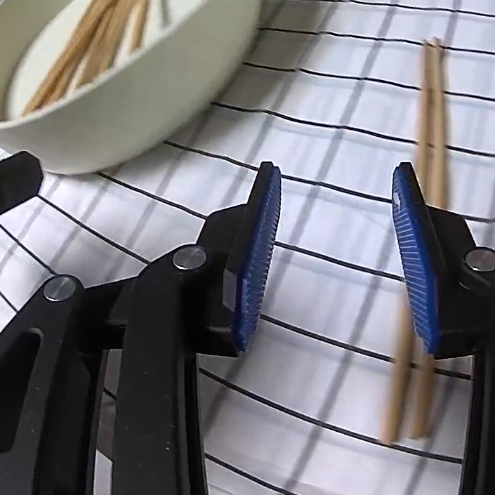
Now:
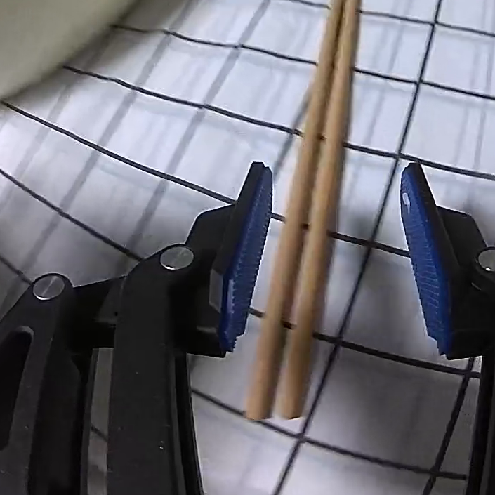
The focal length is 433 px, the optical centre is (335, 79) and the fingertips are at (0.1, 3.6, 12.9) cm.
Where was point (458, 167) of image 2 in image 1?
out of view
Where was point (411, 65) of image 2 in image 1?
out of view
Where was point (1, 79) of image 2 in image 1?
[100, 152]
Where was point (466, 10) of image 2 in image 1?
out of view
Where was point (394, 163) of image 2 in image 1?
[489, 227]
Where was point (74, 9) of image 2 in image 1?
[181, 91]
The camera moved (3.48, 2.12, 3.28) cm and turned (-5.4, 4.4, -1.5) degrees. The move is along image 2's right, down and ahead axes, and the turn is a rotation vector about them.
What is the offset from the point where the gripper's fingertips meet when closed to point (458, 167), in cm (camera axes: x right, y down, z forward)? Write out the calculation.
Match in image 1: out of view, so can't triangulate
Depth by eye ~ 17.0 cm
Right of the camera ~ 5.1 cm
Down from the camera ~ 3.6 cm
From the fingertips = (right, down, depth) - fingertips = (5.1, 3.6, 17.0) - (0.1, 3.6, 12.9) = (5.0, 0.0, 4.1) cm
Between the fingers? no
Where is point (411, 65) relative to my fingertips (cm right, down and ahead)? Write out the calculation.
Match in image 1: out of view, so can't triangulate
Depth by eye ~ 20.5 cm
Right of the camera = (x - centre x) * depth / focal length = (411 - 335) * 20.5 / 433 = 3.6 cm
Down from the camera = (y - centre y) * depth / focal length = (65 - 79) * 20.5 / 433 = -0.7 cm
From the fingertips = (right, down, depth) - fingertips = (3.6, -0.7, 20.5) - (0.1, 3.6, 12.9) = (3.5, -4.3, 7.6) cm
Between the fingers? no
